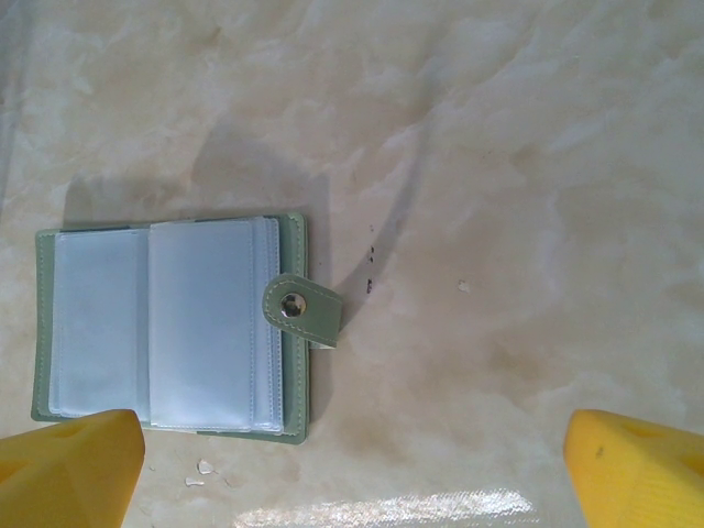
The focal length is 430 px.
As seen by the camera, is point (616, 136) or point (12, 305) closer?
point (616, 136)

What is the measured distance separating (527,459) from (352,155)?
0.147 m

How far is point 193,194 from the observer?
0.221 metres

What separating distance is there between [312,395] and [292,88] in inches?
5.72

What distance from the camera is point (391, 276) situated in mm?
189

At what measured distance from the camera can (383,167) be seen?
19.3cm

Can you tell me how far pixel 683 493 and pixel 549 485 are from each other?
4.74 inches

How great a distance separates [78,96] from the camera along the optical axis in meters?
0.247

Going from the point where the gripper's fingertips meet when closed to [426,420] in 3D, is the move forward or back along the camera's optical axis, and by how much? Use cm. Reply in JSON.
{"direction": "forward", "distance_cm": 8.8}

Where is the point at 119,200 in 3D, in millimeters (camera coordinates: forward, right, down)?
(234, -127, -37)

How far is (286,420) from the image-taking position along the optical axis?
0.194 meters

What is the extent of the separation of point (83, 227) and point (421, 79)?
198 millimetres

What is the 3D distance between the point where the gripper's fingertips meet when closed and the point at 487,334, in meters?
0.100

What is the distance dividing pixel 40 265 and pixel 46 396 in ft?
0.235

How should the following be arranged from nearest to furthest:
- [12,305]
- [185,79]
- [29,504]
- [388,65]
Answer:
[29,504] → [388,65] → [185,79] → [12,305]

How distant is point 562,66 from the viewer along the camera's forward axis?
174 mm

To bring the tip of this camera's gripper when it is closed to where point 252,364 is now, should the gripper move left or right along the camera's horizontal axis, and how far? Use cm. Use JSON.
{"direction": "left", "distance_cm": 4.6}

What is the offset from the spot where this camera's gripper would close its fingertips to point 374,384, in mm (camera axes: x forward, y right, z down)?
(95, 9, 15)

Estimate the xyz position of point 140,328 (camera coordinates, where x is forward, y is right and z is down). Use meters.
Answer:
(0.213, -0.105, 0.029)

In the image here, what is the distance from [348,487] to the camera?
189 mm

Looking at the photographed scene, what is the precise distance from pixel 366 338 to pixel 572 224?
0.315ft

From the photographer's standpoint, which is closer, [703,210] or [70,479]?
[70,479]

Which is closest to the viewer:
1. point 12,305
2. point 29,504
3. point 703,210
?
point 29,504

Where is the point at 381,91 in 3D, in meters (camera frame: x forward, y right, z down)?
(0.195, 0.013, -0.080)

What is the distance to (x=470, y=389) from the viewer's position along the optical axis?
177mm

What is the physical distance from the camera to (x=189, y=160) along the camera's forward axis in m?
0.222

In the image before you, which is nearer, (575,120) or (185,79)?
(575,120)
